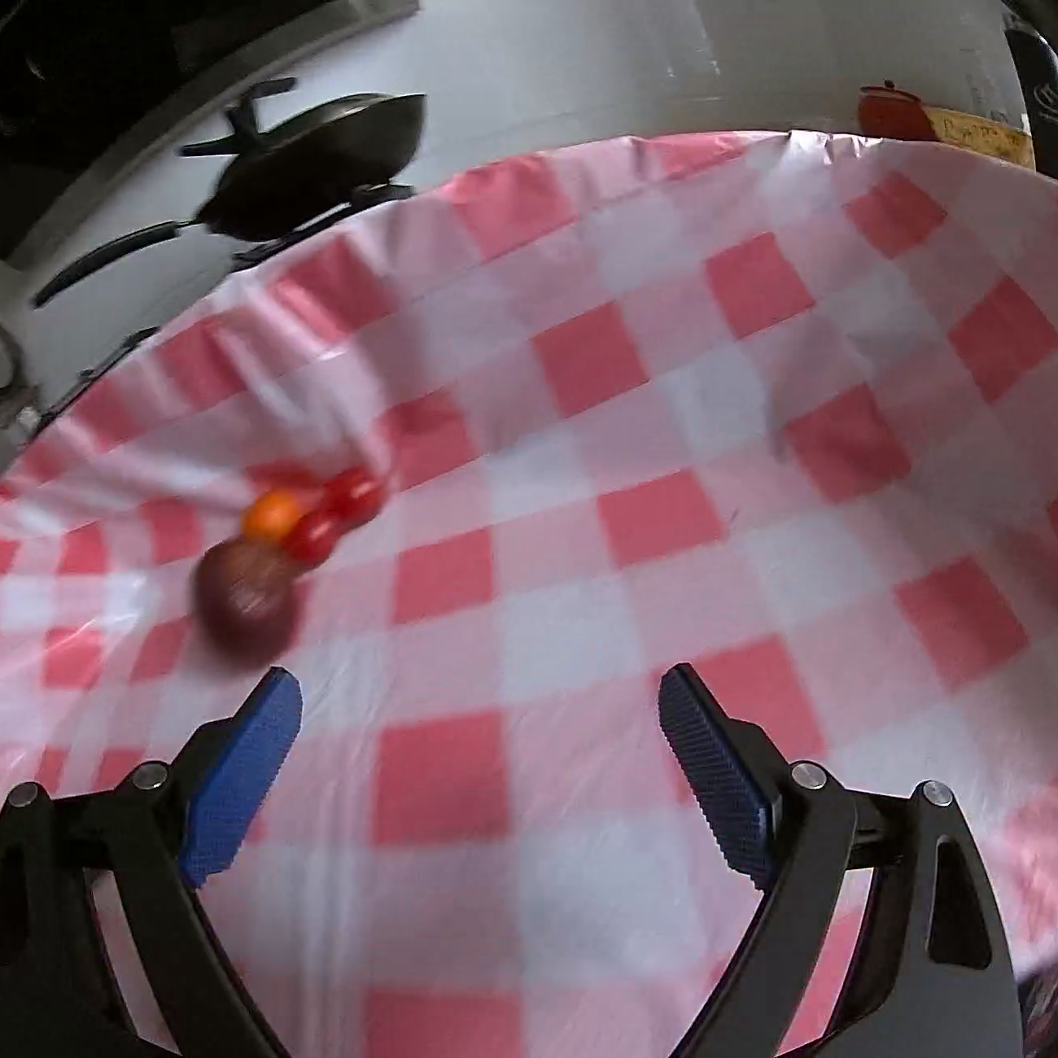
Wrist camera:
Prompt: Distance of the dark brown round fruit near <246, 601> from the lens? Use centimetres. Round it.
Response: 23 centimetres.

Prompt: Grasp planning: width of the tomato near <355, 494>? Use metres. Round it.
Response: 0.04 metres.

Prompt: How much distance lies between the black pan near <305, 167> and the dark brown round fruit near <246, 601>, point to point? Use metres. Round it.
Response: 0.42 metres.

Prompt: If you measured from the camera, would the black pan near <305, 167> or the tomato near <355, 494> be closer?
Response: The tomato.

